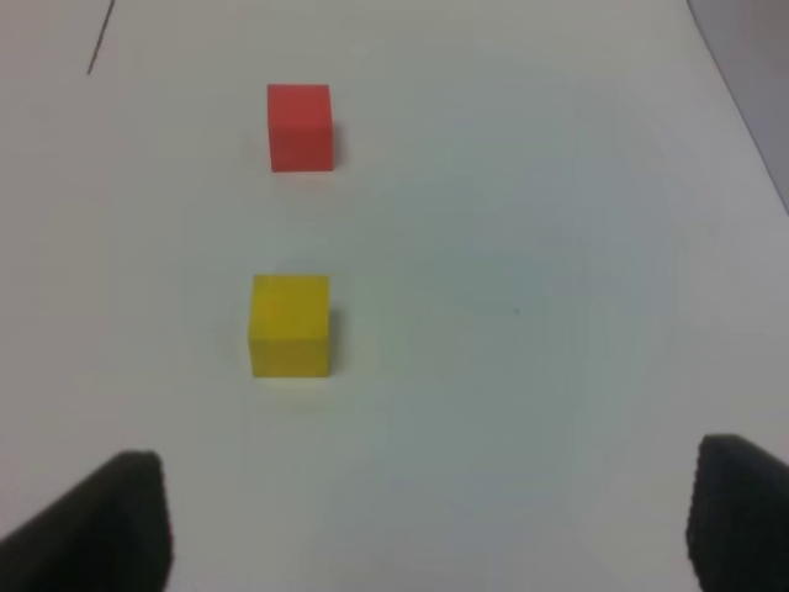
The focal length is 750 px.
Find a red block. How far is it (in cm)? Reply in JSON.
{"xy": [301, 125], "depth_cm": 47.6}
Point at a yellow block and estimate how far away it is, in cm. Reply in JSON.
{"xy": [291, 324], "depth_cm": 38.3}
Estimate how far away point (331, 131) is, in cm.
48.0
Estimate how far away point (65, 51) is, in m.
0.567
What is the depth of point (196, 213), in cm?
47.7
